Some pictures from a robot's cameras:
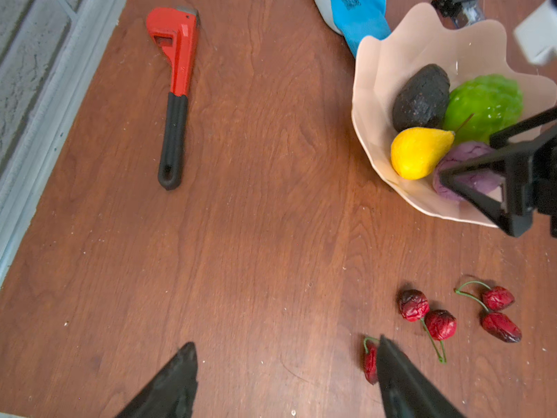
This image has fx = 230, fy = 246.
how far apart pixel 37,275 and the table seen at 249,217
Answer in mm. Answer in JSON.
{"value_mm": 226}

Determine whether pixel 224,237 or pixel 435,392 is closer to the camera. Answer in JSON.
{"value": "pixel 435,392"}

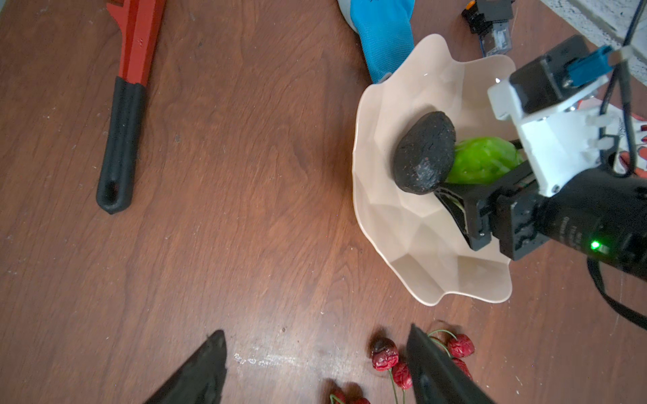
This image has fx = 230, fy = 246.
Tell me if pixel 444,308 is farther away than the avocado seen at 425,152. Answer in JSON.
{"value": true}

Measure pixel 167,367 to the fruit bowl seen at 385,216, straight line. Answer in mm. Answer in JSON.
{"value_mm": 255}

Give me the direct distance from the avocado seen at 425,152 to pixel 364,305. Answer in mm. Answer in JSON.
{"value_mm": 172}

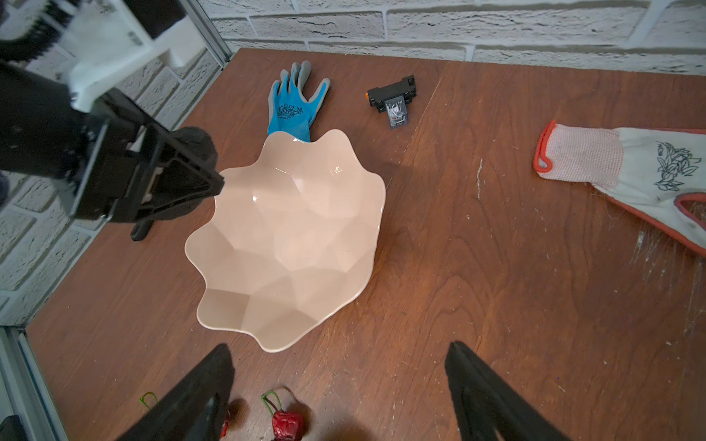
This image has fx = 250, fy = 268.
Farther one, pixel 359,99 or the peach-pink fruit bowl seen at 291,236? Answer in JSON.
{"value": "pixel 359,99"}

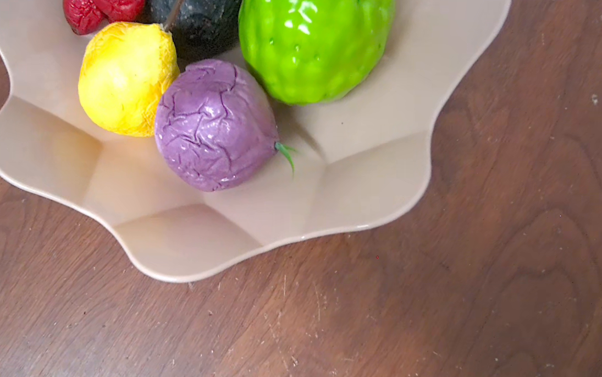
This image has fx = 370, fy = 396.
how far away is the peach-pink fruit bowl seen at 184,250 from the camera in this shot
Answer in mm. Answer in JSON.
{"value_mm": 153}

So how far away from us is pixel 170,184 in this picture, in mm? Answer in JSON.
{"value_mm": 192}

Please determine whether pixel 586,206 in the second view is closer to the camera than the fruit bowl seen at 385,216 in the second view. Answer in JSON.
{"value": true}

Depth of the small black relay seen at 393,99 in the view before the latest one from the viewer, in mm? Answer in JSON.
{"value_mm": 366}

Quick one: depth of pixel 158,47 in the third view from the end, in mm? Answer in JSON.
{"value_mm": 220}

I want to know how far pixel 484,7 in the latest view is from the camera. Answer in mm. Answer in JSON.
{"value_mm": 179}

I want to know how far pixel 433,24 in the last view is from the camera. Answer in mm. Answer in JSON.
{"value_mm": 195}

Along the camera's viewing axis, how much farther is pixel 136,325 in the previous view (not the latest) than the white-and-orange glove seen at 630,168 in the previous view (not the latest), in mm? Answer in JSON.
{"value_mm": 135}

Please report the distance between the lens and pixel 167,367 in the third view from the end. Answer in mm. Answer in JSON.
{"value_mm": 214}

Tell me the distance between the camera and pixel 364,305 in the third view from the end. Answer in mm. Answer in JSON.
{"value_mm": 268}

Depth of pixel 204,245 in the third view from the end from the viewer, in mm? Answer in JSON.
{"value_mm": 226}

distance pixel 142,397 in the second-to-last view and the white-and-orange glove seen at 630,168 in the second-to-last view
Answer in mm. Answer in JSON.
{"value_mm": 610}

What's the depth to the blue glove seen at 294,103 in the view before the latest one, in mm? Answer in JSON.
{"value_mm": 453}

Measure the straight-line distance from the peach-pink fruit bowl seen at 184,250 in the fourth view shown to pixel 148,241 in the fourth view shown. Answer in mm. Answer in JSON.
{"value_mm": 17}

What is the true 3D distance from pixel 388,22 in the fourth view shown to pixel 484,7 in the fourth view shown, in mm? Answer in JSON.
{"value_mm": 38}

